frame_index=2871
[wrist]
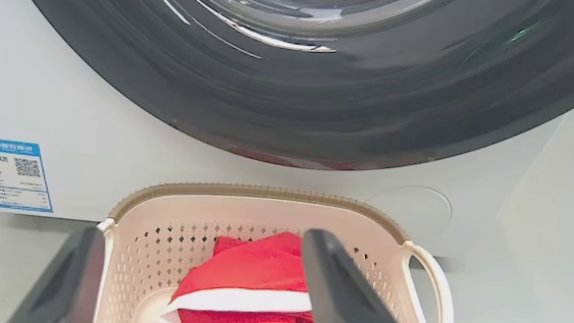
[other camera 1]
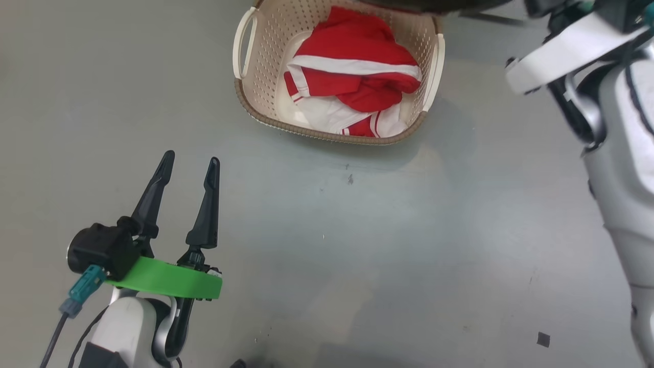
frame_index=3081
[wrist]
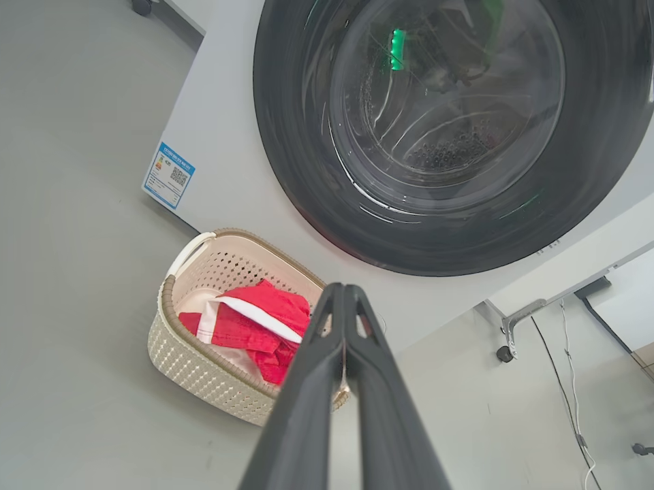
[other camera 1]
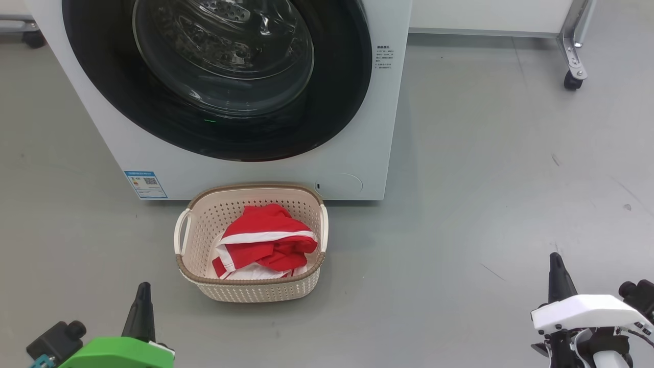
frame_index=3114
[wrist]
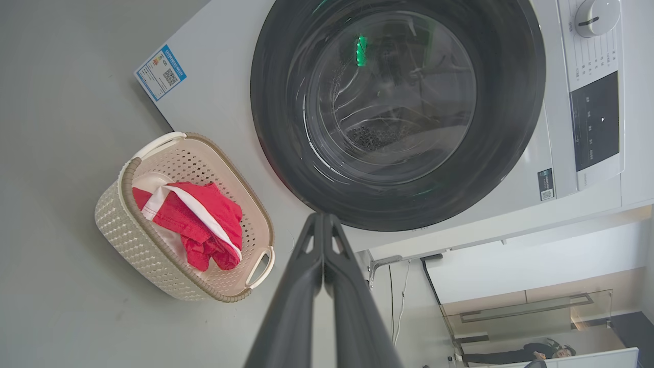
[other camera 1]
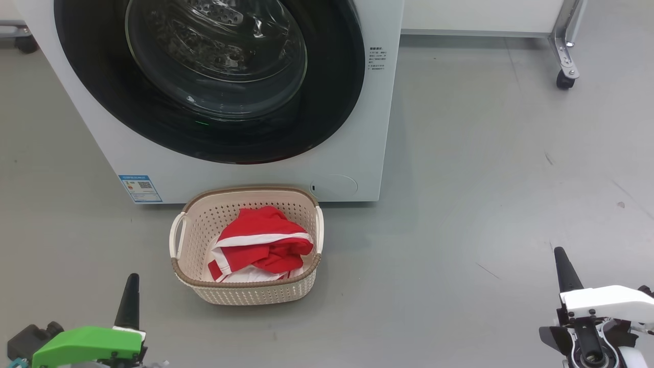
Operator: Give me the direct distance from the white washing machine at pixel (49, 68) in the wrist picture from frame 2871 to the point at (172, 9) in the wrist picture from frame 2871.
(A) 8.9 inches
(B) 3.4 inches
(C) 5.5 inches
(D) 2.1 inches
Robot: C
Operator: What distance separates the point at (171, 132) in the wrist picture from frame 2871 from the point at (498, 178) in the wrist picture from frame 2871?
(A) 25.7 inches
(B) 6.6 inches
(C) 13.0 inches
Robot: C
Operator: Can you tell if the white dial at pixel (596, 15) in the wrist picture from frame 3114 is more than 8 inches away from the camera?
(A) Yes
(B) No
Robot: A
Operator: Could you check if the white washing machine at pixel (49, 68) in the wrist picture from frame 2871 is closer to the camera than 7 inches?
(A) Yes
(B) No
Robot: B
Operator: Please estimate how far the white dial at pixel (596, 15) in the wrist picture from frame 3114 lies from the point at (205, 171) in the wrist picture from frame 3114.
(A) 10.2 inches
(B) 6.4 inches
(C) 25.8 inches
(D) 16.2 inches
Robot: C
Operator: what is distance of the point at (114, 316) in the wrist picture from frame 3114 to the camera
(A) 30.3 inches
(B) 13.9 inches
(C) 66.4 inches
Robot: B
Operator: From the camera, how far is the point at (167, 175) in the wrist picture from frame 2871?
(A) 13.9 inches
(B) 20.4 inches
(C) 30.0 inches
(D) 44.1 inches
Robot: B
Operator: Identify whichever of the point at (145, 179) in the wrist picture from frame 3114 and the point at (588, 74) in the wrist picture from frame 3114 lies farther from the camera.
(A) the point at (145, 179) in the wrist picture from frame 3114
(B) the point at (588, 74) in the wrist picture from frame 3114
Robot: A
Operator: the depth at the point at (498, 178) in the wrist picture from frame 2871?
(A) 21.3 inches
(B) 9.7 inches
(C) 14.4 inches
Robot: A
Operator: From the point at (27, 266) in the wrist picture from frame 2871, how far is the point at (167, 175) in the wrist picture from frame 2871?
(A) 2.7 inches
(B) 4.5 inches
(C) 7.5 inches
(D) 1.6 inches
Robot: C
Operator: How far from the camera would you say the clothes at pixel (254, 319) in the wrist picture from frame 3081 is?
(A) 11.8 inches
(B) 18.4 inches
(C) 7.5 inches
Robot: B
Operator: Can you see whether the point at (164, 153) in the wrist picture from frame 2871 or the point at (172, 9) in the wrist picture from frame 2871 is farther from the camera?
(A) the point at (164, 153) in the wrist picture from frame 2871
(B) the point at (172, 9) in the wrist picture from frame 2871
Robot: A
